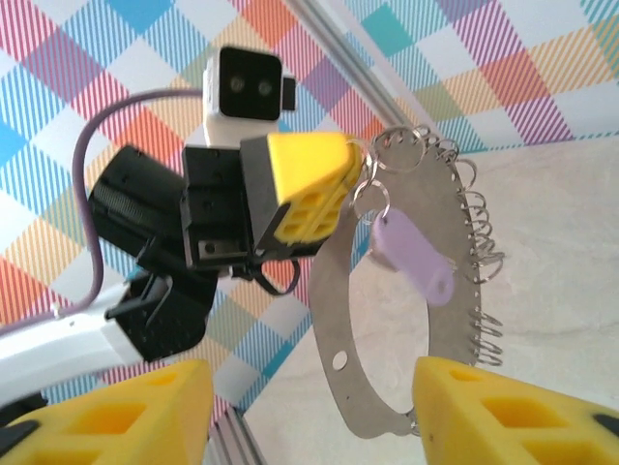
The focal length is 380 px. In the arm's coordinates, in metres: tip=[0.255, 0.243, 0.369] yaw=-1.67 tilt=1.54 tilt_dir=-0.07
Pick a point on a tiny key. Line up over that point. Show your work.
Tiny key: pixel (413, 258)
Where the gripper would land: below the picture
Error right in the picture ~ 0.026 m
Error up in the picture ~ 0.069 m
Picture right, in the arm's axes = (cos(yaw), sin(yaw)) = (cos(-1.67), sin(-1.67)) = (-0.099, -0.995)
Picture up, in the arm's axes = (-sin(yaw), cos(yaw)) = (0.995, -0.099)
Move = error right * picture right + error up * picture up = 0.026 * (-0.099, -0.995) + 0.069 * (0.995, -0.099) = (0.066, -0.033) m
Goal = tip + move = (0.255, 0.243) + (0.066, -0.033) = (0.321, 0.210) m
Length of the move = sqrt(0.066**2 + (-0.033)**2) = 0.074 m
Lined up already (within 0.02 m)? 0.074 >= 0.02, so no
